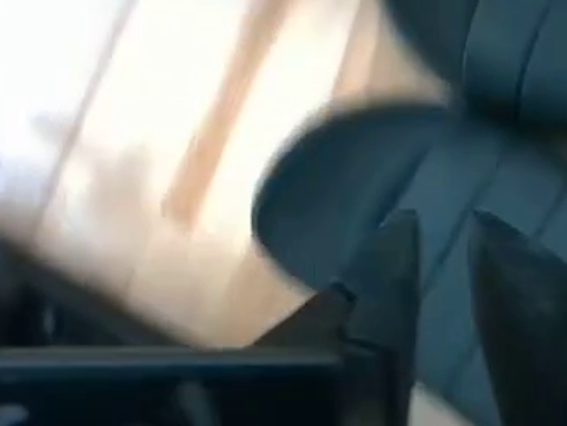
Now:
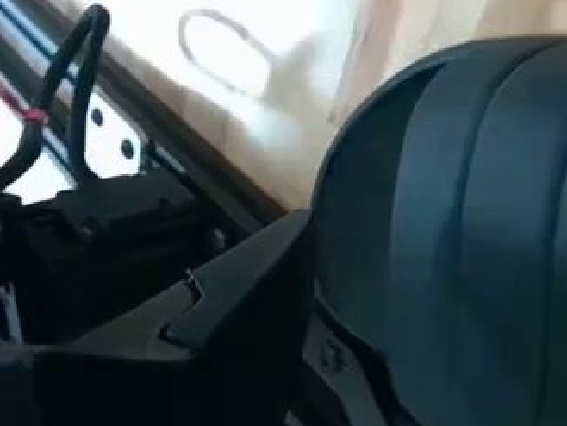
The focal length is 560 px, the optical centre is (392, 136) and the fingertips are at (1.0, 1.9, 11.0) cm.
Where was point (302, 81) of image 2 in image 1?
[134, 191]
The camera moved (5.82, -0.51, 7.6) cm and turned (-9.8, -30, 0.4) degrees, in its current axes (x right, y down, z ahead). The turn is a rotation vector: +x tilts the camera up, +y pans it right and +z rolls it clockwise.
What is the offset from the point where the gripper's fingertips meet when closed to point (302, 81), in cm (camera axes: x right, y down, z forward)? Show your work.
Same point in image 1: (134, 191)
Lens distortion: small
Corrected for the turn = (134, 191) rotated by (9.8, 30, -0.4) degrees = (444, 93)
Parallax in x = 444 - 302 = 142 px
Pixels from centre = 444 - 392 = 52 px
Depth = (focal length × move right - pixels from centre × move ahead) / parallax = (560 × 5.82 - 52 × 7.6) / 142 = (3259.2 - 395.2) / 142 = 2864 / 142 = 20.2 cm
Right of the camera = (x - centre x) × depth / focal length = (302 - 392) × 20.2 / 560 = -3.2 cm
Down from the camera = (y - centre y) × depth / focal length = (81 - 136) × 20.2 / 560 = -2.0 cm
Offset = (right, down, depth) - fingertips = (-3.2, -2.0, 20.2) - (1.0, 1.9, 11.0) = (-4.2, -3.9, 9.2) cm
Between the fingers? no
